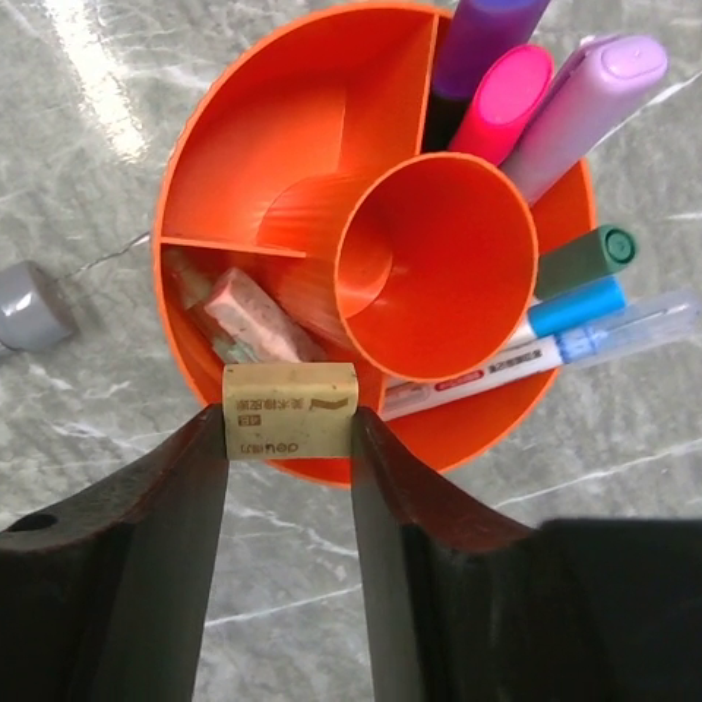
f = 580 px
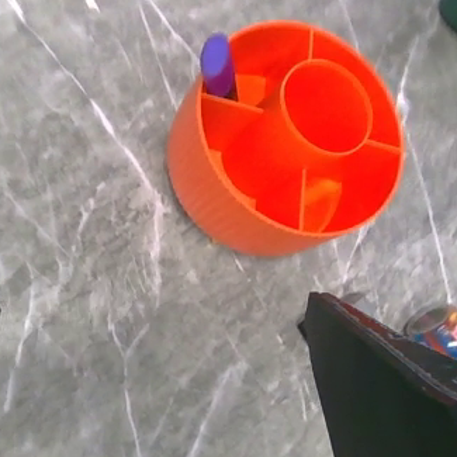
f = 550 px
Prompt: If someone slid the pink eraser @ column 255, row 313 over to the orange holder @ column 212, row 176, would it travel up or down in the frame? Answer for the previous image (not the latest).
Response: Up

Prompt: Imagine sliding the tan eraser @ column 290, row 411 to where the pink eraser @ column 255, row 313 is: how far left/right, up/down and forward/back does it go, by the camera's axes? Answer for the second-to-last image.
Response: Left by 14 millimetres; up by 28 millimetres; forward by 64 millimetres

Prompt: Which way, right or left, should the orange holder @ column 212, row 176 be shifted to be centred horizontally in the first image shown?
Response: Right

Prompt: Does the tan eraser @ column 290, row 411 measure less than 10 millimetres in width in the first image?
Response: No

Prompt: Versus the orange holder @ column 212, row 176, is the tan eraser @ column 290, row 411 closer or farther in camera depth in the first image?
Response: Closer

